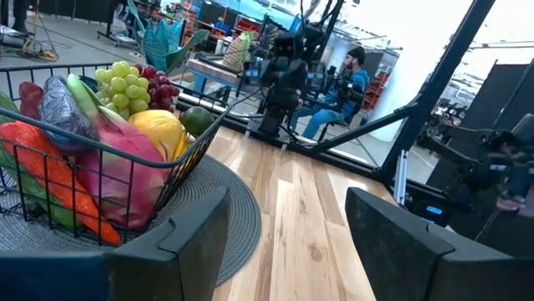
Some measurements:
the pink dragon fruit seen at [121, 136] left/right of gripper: left
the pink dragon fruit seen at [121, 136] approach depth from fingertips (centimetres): 17.4
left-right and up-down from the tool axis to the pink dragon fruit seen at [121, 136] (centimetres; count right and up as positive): [-16.5, -2.5]
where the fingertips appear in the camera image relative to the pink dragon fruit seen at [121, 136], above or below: below
